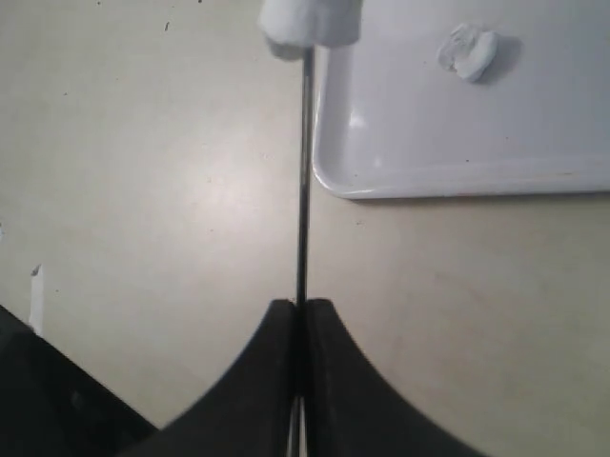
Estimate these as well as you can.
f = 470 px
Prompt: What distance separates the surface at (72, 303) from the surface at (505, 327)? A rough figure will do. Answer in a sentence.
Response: A straight line from the surface at (72, 303) to the surface at (505, 327) would be 14 in long.

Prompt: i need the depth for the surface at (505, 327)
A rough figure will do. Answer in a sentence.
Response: From the lens, the surface at (505, 327) is about 8 in away.

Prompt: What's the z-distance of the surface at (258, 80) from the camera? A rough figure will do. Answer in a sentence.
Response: The surface at (258, 80) appears at a camera distance of 14 in.

